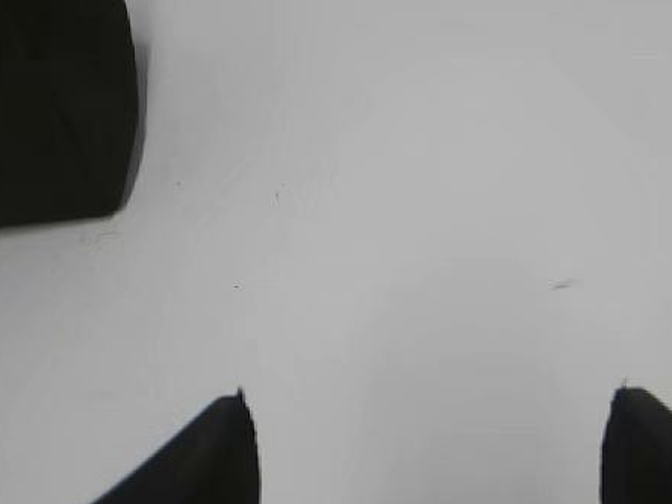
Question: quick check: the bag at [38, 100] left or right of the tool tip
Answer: Left

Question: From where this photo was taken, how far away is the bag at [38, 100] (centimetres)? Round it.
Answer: 35 centimetres

